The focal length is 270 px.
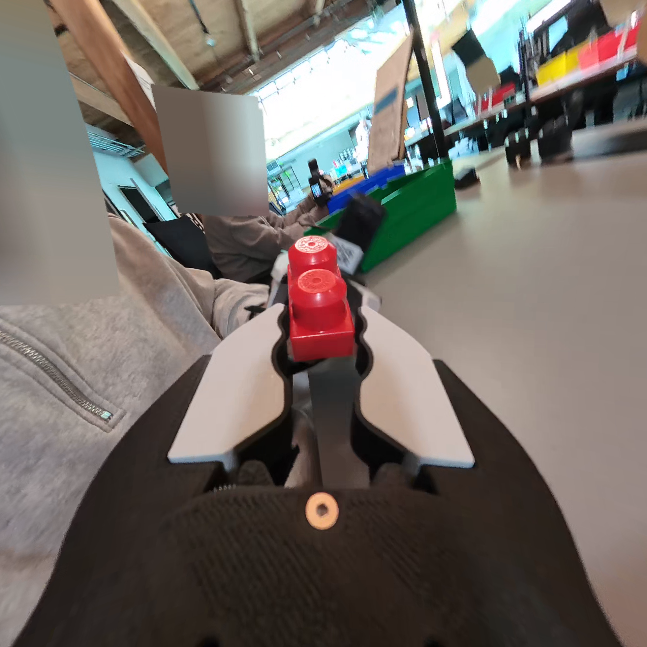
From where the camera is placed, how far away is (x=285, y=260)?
20.2 centimetres

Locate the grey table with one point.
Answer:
(525,280)

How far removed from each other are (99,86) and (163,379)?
6065mm

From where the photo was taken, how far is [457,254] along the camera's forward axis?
16.41 inches

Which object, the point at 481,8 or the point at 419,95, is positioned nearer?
the point at 419,95

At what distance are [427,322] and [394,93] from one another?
4.204 ft

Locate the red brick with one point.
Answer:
[320, 325]

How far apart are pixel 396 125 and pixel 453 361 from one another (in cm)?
126.1

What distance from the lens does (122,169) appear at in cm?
496.4

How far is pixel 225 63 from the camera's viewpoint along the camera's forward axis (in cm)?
493.5

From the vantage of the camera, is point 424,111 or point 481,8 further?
point 481,8

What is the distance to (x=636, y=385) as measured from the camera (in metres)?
0.16

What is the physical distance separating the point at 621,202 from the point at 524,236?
0.10m

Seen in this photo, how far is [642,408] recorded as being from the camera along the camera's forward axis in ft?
0.51

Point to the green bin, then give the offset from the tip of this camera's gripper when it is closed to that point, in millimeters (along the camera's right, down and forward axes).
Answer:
[413, 210], offset (176, -214, 384)

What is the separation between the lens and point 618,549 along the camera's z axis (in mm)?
117

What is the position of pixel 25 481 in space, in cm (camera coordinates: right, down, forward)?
(-15.5, 8.2, 14.1)

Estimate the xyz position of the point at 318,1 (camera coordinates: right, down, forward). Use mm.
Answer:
(-73, -5145, 4337)

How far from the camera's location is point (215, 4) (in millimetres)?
3703

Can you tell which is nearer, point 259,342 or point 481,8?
point 259,342
